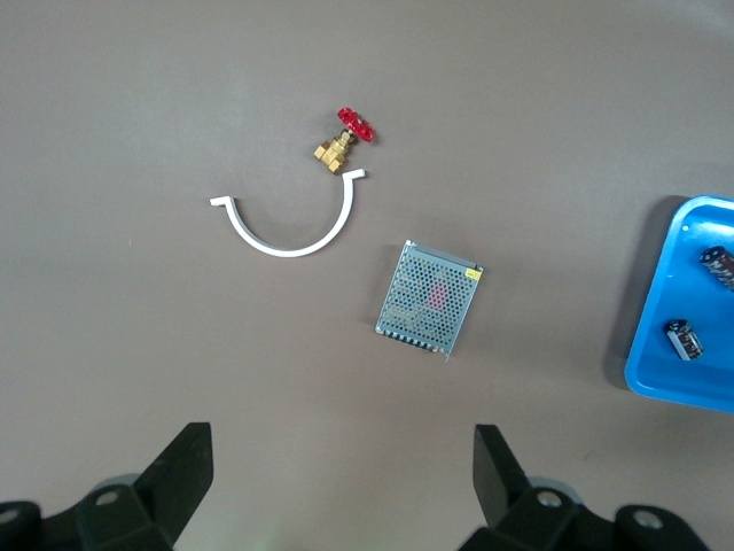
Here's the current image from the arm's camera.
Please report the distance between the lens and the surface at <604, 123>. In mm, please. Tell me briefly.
The surface at <604, 123> sits 547 mm from the camera.
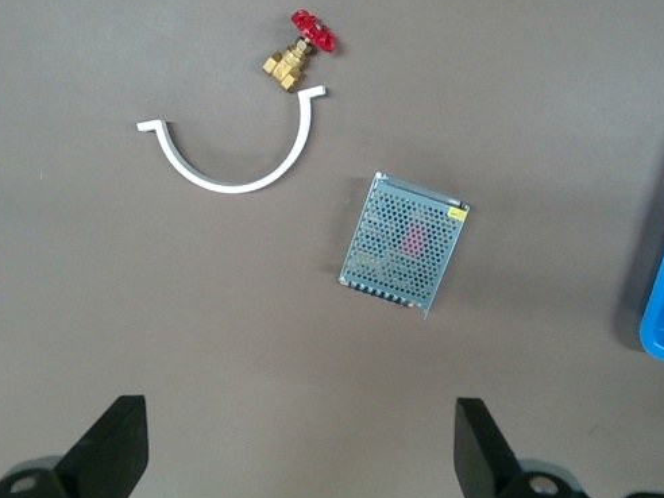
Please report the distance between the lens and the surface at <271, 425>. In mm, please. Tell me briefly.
The surface at <271, 425> sits 646 mm from the camera.
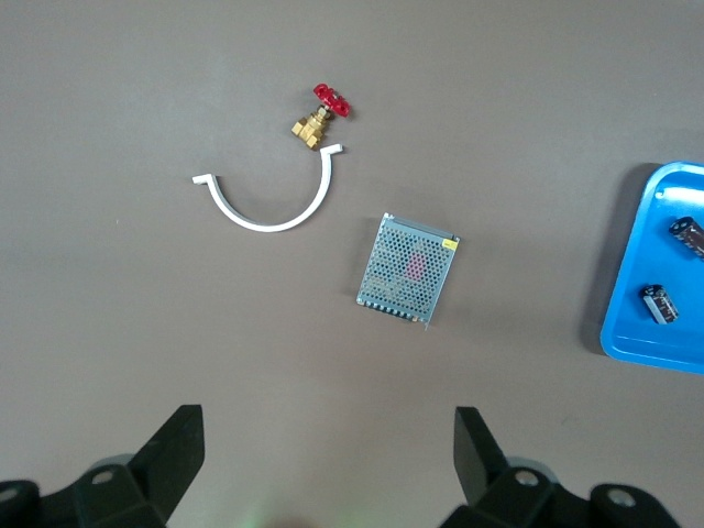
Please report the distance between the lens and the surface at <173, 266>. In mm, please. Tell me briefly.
The surface at <173, 266> sits 602 mm from the camera.
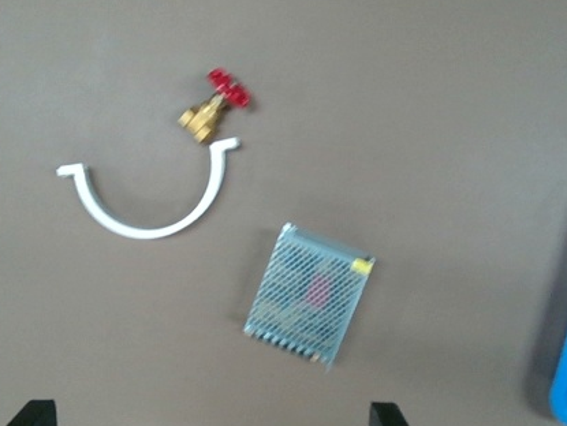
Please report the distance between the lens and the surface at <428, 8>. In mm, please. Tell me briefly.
The surface at <428, 8> sits 572 mm from the camera.
